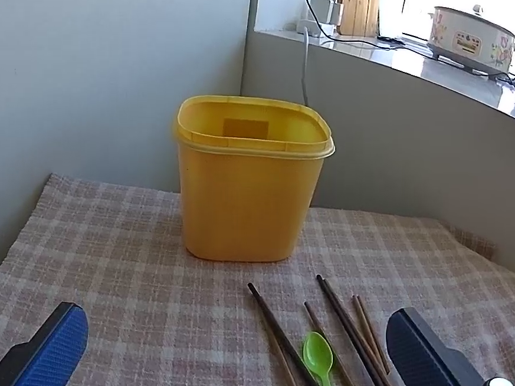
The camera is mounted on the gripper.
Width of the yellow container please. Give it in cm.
12.0 cm
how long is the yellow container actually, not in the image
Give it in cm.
16.9 cm
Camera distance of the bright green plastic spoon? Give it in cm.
27.3 cm
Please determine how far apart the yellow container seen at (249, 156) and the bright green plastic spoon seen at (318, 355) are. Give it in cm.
17.1 cm
